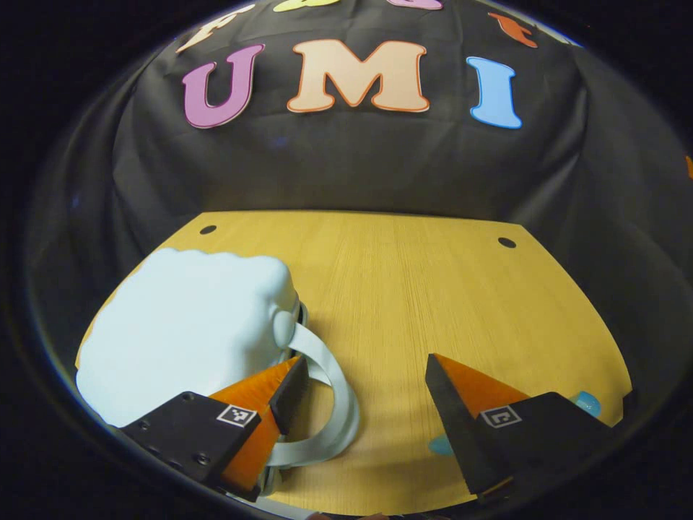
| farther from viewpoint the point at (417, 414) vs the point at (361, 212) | point at (361, 212) |
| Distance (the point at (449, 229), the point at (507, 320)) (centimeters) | 32.2 |
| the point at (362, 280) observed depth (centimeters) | 40.3 |
